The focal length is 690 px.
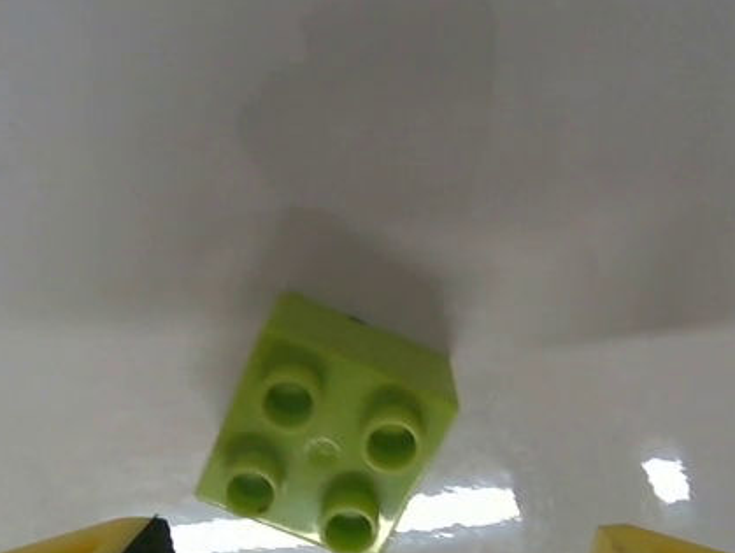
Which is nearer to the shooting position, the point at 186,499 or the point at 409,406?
the point at 409,406

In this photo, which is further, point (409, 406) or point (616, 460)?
point (616, 460)

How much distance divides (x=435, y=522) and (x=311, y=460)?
1.49 inches

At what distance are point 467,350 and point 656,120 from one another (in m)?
0.047

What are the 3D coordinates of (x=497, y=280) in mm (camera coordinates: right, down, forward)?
(22, 1, 114)

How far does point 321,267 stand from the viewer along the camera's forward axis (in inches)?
4.52

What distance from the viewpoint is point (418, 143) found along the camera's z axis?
0.357ft

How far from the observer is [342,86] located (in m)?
0.107

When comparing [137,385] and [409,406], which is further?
[137,385]

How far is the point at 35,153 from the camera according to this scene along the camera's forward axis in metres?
0.111

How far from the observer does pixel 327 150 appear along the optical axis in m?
0.109

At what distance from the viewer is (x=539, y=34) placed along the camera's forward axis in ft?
0.340

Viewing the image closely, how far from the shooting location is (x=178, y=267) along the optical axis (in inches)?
4.55

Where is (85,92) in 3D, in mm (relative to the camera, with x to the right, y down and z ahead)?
(-44, -29, 108)

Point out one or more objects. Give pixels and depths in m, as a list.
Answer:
- loose square lime-green brick [327, 450]: 0.102 m

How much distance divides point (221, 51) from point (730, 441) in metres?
0.109

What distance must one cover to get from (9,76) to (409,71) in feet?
0.204

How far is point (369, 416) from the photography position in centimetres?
9.9
